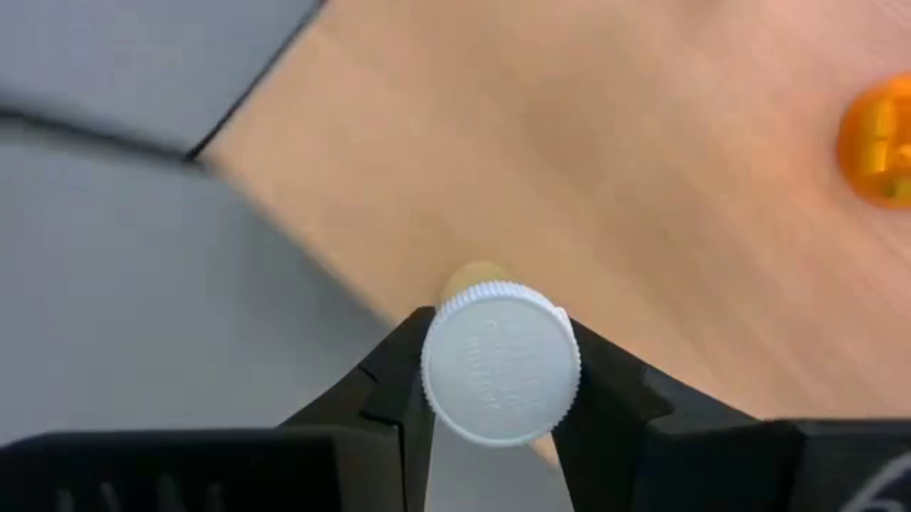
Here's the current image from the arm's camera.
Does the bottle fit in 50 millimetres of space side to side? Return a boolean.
True
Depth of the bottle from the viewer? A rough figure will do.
72 millimetres.
